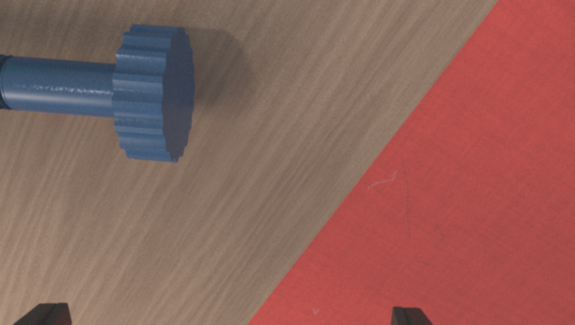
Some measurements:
[request] how far is it point (462, 119) to the bolt at pixel (138, 90)
In centimeters, please.
[reply] approx 10.3 centimetres
[request] Along the camera's viewing axis, how much farther is point (462, 119) than the bolt at pixel (138, 90)? In centimeters, please.
[reply] That's about 3.9 centimetres.
[request] So how far away from us is point (191, 5) in this picture? In centimeters, please.
[reply] 13.7 centimetres, roughly.
[request] Point (559, 193) — depth? In centimeters, please.
[reply] Its depth is about 16.0 centimetres.
